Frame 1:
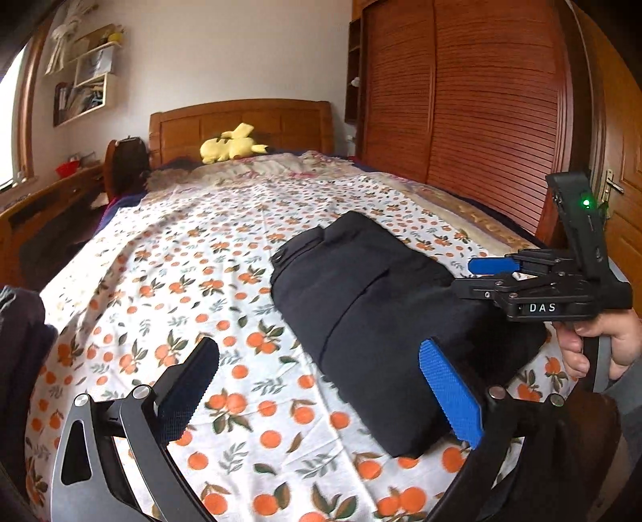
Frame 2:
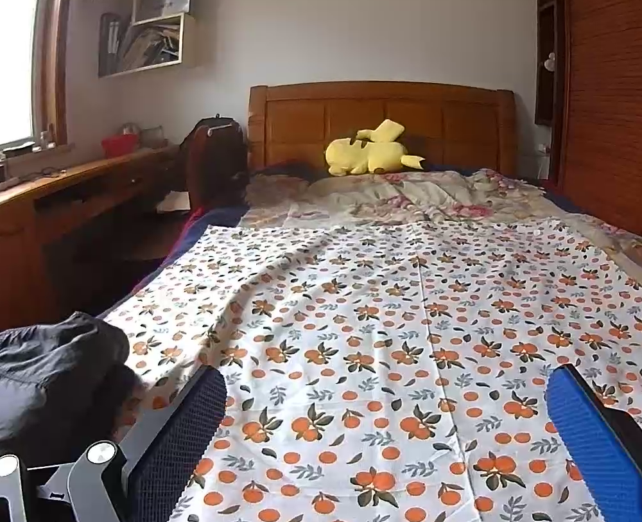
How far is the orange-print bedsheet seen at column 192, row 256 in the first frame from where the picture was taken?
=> About 0.506 m from the camera.
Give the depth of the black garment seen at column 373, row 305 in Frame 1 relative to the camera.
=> Approximately 0.224 m.
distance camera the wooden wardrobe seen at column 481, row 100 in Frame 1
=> 0.682 m, roughly.
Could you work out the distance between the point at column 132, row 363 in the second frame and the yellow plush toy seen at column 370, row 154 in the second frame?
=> About 1.547 m, straight-line.
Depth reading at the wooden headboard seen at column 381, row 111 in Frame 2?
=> That's 2.005 m.
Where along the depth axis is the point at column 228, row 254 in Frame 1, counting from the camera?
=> It's about 0.526 m away.
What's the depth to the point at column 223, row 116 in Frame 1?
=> Approximately 1.524 m.
